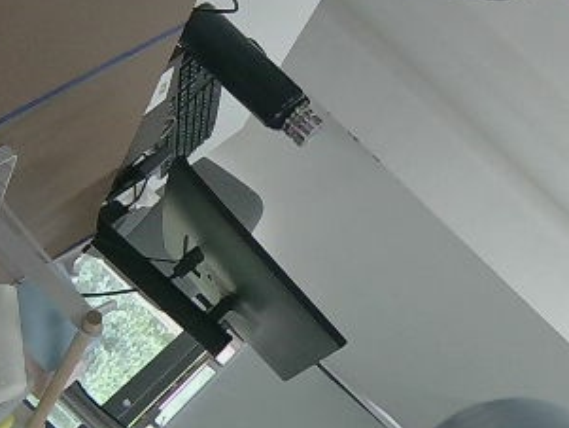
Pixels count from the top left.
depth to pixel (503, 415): 186 millimeters.
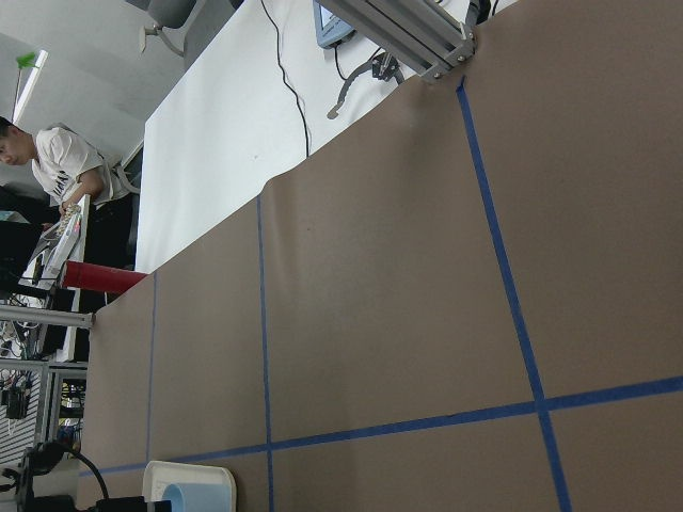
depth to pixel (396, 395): 538 millimeters.
